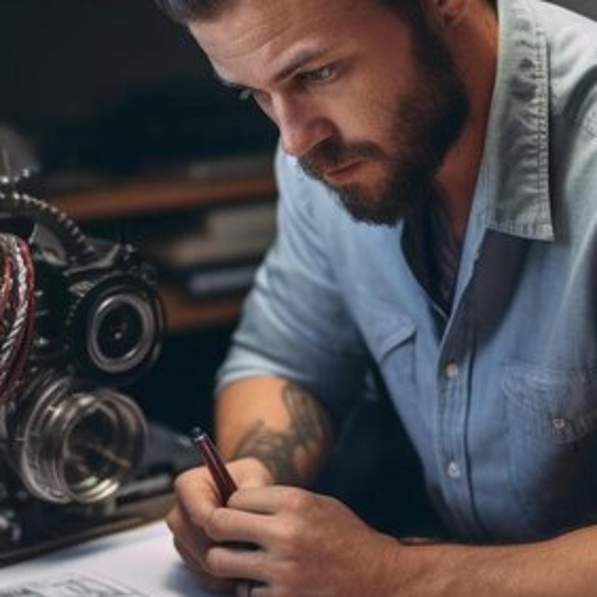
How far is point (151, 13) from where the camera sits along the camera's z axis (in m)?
3.67

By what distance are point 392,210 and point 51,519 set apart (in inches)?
17.8

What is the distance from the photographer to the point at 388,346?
6.38 feet

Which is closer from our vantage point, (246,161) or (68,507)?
(68,507)

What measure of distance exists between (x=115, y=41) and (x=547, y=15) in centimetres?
190

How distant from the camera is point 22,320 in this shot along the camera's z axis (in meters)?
1.71

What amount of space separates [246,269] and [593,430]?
156 centimetres

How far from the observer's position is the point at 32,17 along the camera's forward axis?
3.50 meters

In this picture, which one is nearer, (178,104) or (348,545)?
(348,545)

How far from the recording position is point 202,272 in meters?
3.22

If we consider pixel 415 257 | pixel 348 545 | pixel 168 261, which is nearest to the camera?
pixel 348 545

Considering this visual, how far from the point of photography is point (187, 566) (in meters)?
1.74

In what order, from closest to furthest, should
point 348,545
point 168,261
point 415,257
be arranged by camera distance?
point 348,545
point 415,257
point 168,261

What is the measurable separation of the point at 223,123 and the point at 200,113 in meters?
0.09

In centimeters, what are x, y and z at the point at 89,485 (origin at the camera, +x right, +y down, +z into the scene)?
(-20, 18, 184)

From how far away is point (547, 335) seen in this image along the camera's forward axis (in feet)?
5.70

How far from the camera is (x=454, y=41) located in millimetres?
1790

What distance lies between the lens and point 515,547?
1.60 meters

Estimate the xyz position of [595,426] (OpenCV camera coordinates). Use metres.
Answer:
(0.28, 0.12, 1.75)

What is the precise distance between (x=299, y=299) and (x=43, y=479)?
409 millimetres

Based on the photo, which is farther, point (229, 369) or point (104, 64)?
point (104, 64)

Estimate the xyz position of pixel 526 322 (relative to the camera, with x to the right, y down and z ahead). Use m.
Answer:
(0.21, 0.02, 1.75)

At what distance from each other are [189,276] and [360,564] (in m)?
1.67
